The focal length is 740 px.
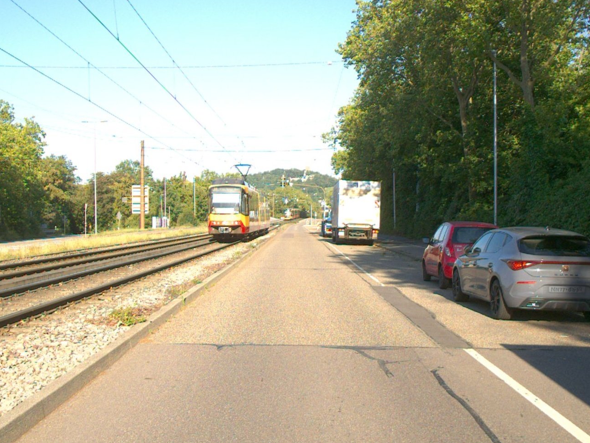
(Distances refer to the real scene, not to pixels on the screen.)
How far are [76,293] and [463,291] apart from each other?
7630 millimetres

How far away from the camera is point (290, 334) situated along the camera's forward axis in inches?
387

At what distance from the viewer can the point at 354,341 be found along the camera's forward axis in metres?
9.49

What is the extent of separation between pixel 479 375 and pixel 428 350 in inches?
51.4

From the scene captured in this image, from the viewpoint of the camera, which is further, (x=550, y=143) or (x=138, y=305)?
(x=550, y=143)

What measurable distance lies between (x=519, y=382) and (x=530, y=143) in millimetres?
22844

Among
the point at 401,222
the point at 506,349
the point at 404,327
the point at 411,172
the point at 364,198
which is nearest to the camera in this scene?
the point at 506,349

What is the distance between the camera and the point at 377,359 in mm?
8121

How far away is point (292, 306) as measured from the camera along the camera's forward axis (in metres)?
13.1

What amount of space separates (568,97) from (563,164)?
2757mm

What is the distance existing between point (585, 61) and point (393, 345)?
28284 mm

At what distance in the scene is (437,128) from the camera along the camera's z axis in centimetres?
4643

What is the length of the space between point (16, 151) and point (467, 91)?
4613 centimetres

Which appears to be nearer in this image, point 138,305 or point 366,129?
point 138,305

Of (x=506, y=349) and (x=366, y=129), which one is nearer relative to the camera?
(x=506, y=349)

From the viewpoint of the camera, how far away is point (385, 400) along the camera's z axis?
20.9 ft

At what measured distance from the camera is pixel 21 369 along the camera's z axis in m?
6.91

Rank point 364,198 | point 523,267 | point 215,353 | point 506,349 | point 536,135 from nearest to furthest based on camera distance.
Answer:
point 215,353 → point 506,349 → point 523,267 → point 536,135 → point 364,198

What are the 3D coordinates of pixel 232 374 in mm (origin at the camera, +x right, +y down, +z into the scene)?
(-604, 1421, 7182)

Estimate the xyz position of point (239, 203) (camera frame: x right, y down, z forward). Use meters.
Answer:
(-3.37, -1.06, 44.89)

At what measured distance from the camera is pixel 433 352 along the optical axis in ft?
28.4

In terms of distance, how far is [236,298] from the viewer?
14105 millimetres

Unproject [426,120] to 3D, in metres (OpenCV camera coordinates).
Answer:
(7.40, -5.40, 41.77)
